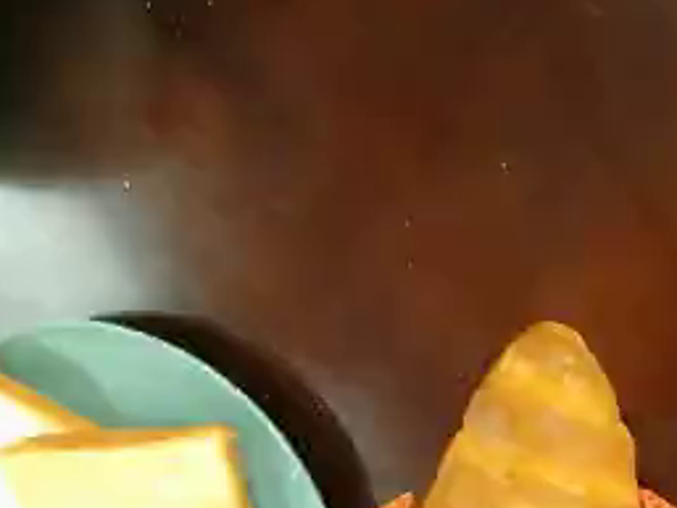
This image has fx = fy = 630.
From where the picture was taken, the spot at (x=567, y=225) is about 263 millimetres away.
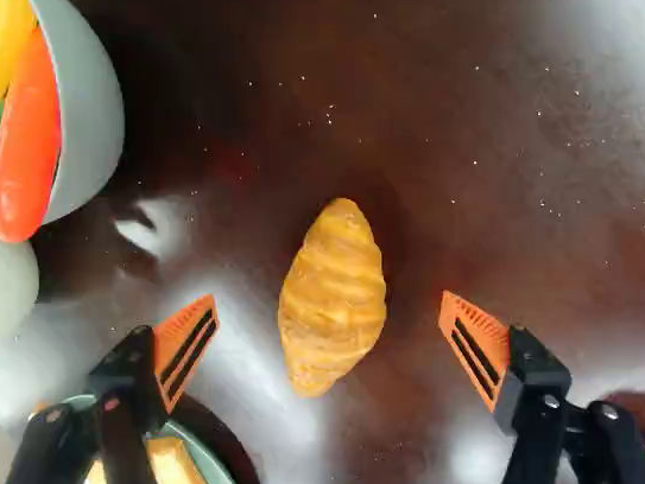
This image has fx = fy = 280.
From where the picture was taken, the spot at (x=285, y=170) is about 191 millimetres away.
